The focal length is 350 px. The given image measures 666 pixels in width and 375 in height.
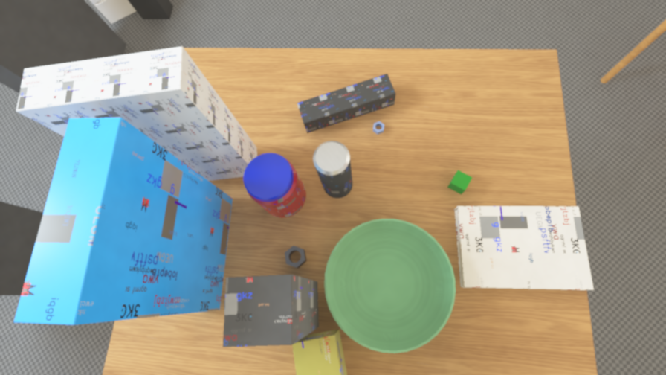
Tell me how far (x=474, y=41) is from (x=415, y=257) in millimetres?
1501

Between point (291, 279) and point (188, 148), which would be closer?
point (291, 279)

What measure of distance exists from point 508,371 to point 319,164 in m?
0.414

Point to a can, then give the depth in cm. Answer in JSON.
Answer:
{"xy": [334, 168], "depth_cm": 49.8}

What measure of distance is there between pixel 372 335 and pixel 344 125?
1.199 feet

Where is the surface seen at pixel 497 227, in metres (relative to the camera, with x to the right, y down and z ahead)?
(0.262, 0.063, 0.563)

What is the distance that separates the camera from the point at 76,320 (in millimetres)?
296

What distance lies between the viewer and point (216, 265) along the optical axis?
573mm

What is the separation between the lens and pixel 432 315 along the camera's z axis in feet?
1.729

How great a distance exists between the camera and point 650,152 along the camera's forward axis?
1474 mm

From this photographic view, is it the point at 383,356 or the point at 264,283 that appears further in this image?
the point at 383,356

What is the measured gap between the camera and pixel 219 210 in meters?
0.584

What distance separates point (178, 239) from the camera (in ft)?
1.491

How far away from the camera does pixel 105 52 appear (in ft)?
5.713

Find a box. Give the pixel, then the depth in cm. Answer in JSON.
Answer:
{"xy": [124, 232], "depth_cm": 35.4}

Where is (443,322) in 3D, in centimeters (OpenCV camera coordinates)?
(15.6, 19.0, 49.8)

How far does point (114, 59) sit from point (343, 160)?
11.74 inches

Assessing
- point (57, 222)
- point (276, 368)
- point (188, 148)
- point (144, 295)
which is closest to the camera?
point (57, 222)

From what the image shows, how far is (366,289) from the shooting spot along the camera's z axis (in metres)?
0.571
